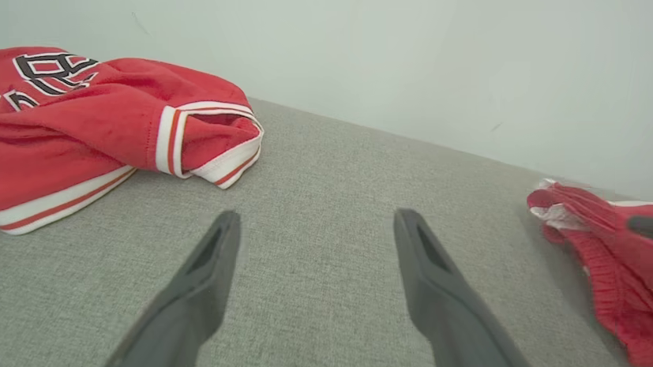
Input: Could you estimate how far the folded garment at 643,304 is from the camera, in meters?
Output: About 0.232 meters
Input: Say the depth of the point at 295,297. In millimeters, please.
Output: About 213 millimeters
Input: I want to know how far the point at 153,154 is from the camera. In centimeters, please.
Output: About 24.6 centimeters
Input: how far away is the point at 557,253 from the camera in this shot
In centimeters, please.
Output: About 31.0 centimeters
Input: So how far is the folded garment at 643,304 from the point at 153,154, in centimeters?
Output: About 32.4 centimeters
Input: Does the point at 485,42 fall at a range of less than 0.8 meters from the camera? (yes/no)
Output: Yes
